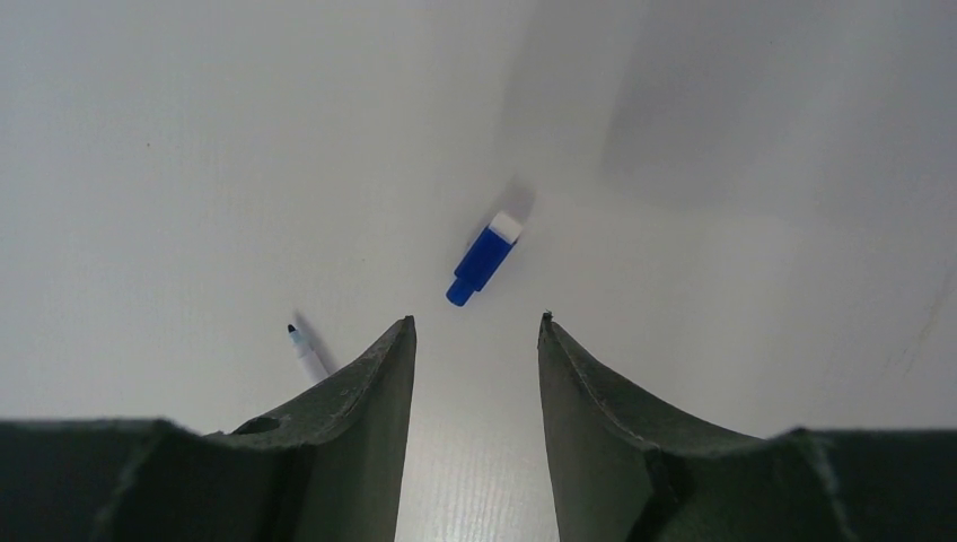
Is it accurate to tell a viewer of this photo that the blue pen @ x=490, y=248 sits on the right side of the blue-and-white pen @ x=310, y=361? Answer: yes
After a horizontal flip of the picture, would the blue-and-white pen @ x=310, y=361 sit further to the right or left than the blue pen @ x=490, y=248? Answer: right
